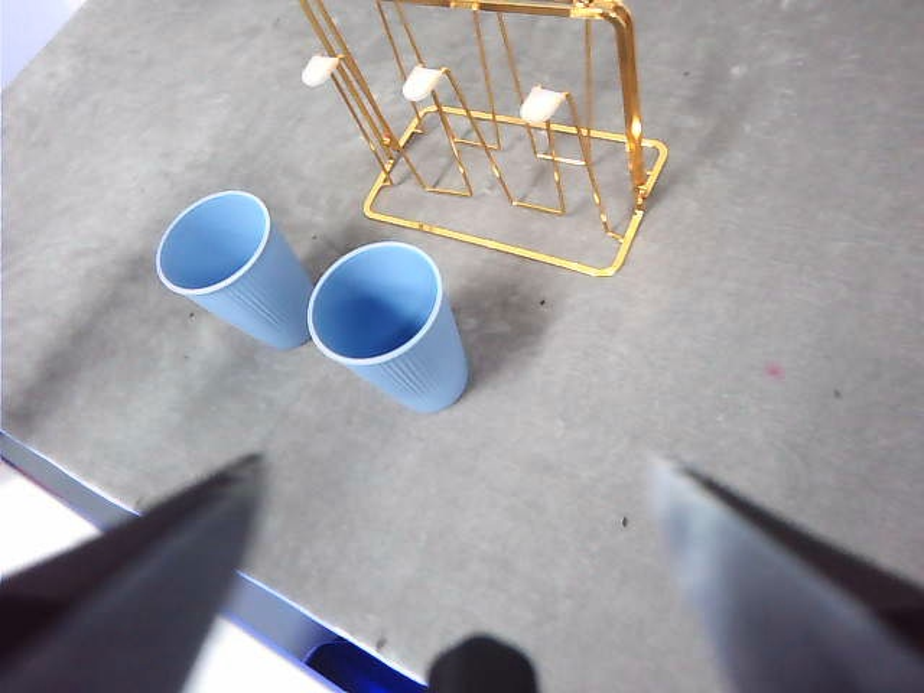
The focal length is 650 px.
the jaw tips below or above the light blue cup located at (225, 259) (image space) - below
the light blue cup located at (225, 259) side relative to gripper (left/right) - left
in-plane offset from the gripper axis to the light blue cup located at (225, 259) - 18.6 centimetres to the left and 4.6 centimetres down
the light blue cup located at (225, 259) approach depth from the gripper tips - 37.6 centimetres
